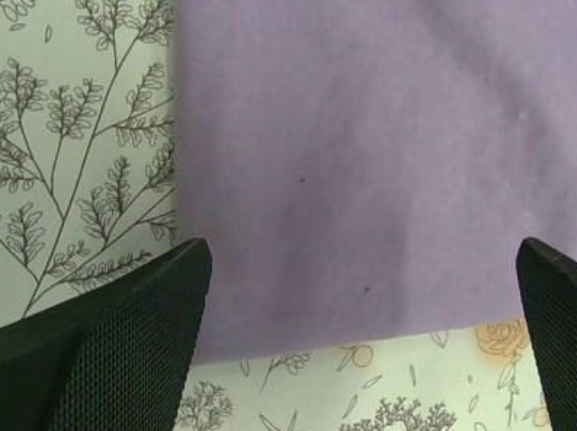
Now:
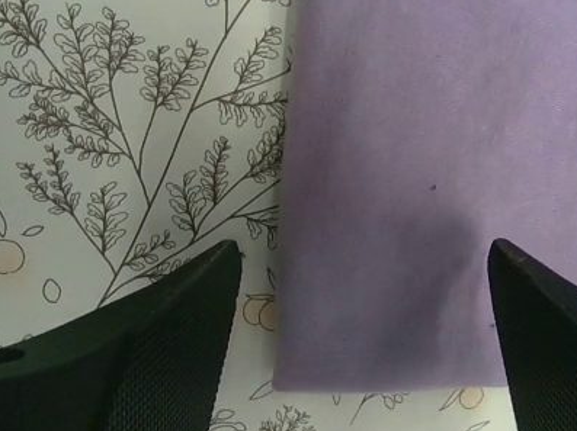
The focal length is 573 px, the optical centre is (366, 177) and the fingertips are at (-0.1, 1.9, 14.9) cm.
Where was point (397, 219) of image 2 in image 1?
[275, 209]
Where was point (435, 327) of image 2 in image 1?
[319, 295]
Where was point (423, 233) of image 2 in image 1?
[298, 219]
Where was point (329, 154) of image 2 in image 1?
[211, 161]
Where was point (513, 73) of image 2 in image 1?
[355, 82]
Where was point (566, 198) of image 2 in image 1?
[414, 178]
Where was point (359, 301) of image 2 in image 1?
[252, 279]
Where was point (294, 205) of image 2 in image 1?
[188, 207]
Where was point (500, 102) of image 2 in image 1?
[347, 106]
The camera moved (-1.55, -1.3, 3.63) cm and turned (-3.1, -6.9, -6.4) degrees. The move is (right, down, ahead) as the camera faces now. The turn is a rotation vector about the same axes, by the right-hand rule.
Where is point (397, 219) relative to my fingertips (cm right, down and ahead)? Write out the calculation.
Match in image 1: (275, 209)
Lens distortion: small
Corrected for the turn = (275, 209) rotated by (3.1, 6.9, 6.4) degrees = (343, 171)
Shift in x = 343 - 397 = -54 px
Pixels from centre = 343 - 366 = -23 px
Depth = (focal length * move right - pixels from centre * move ahead) / shift = (573 * (-1.55) - (-23) * 3.63) / (-54) = (-888.15 - (-83.49)) / (-54) = -804.66 / (-54) = 14.9 cm
Right of the camera = (x - centre x) * depth / focal length = (397 - 366) * 14.9 / 573 = 0.8 cm
Down from the camera = (y - centre y) * depth / focal length = (219 - 177) * 14.9 / 573 = 1.1 cm
From the fingertips = (right, down, depth) - fingertips = (0.8, 1.1, 14.9) - (-0.1, 1.9, 14.9) = (0.9, -0.8, 0.0) cm
If I closed now, would that point be between the fingertips? maybe
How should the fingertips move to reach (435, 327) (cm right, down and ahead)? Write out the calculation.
Match in image 1: (319, 295)
Lens distortion: small
Corrected for the turn = (319, 295) rotated by (3.1, 6.9, 6.4) degrees = (377, 261)
Shift in y = 261 - 327 = -66 px
Pixels from centre = 261 - 177 = 84 px
Depth = (focal length * move down - pixels from centre * move ahead) / shift = (573 * (-1.3) - 84 * 3.63) / (-66) = (-744.9 - 304.92) / (-66) = -1049.82 / (-66) = 15.9 cm
Right of the camera = (x - centre x) * depth / focal length = (435 - 366) * 15.9 / 573 = 1.9 cm
Down from the camera = (y - centre y) * depth / focal length = (327 - 177) * 15.9 / 573 = 4.2 cm
From the fingertips = (right, down, depth) - fingertips = (1.9, 4.2, 15.9) - (-0.1, 1.9, 14.9) = (2.0, 2.3, 1.0) cm
If I closed now, would that point be between the fingertips? no
